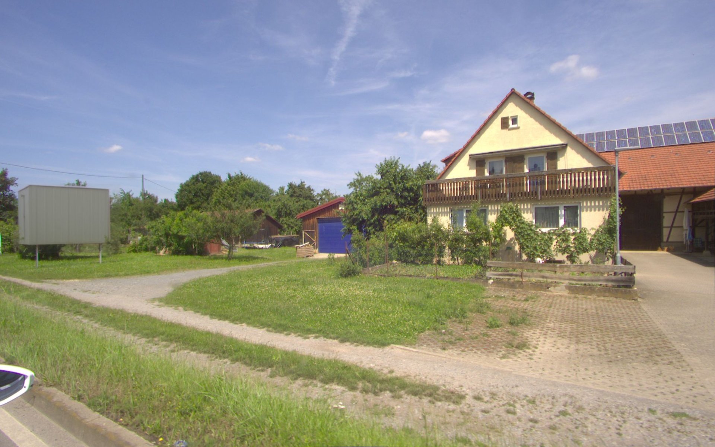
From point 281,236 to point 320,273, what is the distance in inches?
1254

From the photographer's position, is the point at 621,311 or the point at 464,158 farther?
the point at 464,158

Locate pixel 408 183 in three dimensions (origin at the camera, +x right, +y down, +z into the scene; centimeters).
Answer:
(351, -313, 2520)

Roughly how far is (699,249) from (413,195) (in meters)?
21.9

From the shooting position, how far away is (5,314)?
6255 mm

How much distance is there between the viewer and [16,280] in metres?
14.3

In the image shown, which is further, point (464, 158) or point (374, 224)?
point (374, 224)

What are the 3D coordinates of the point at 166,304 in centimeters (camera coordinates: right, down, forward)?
(-510, 191, 974)

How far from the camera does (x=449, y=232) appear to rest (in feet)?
60.8

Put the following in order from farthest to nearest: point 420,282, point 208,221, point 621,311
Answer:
point 208,221
point 420,282
point 621,311

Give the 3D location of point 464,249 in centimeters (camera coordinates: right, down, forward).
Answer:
(567, 100, 1947)

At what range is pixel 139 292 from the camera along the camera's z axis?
12.1 metres

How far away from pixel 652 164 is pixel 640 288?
22.1 metres

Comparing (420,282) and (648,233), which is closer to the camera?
(420,282)

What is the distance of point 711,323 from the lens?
7.70m

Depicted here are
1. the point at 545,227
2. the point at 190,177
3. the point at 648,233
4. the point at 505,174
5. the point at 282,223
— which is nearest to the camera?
the point at 545,227

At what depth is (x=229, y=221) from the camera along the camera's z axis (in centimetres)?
2557

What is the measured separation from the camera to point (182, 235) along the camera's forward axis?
27.4 metres

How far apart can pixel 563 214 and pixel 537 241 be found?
194 centimetres

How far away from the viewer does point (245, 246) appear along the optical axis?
39404 mm

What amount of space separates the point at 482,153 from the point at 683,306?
12983mm

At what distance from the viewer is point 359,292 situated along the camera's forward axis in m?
10.8

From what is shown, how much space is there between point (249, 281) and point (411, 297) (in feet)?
20.6
